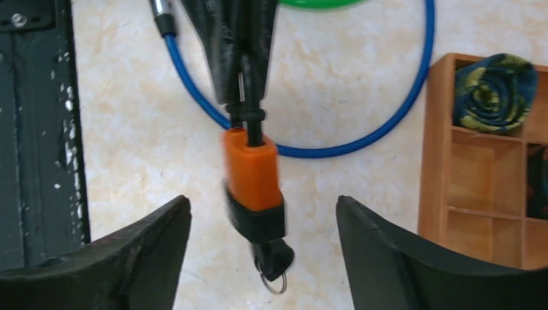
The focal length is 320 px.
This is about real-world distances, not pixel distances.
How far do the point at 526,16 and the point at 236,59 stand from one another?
47.5cm

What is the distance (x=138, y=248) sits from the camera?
8.8 centimetres

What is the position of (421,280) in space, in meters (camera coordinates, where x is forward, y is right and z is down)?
(0.069, 0.033, 0.028)

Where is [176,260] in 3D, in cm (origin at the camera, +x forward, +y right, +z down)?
(12.7, -3.9, 4.3)

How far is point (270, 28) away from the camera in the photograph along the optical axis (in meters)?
0.120

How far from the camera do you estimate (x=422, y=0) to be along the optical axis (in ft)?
1.340

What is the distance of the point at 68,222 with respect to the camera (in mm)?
350

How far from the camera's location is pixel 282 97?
1.254ft

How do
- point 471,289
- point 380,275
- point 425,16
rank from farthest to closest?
point 425,16 → point 380,275 → point 471,289

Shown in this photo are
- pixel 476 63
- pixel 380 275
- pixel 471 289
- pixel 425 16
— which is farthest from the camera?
pixel 425 16

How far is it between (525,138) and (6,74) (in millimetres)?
587

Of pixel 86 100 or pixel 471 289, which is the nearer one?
pixel 471 289

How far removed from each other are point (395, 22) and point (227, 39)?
0.358 meters

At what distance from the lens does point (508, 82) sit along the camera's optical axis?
0.345 m

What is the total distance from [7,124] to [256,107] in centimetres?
37.9

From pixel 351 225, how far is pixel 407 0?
39.1 cm

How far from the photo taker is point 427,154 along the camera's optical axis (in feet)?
1.201

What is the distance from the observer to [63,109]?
36.8cm

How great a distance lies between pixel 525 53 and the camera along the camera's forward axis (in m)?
0.404

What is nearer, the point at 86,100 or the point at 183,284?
the point at 183,284

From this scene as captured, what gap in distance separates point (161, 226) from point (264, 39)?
78mm

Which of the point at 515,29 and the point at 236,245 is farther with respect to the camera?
the point at 515,29

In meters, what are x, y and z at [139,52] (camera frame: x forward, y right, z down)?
(0.384, -0.165, -0.124)
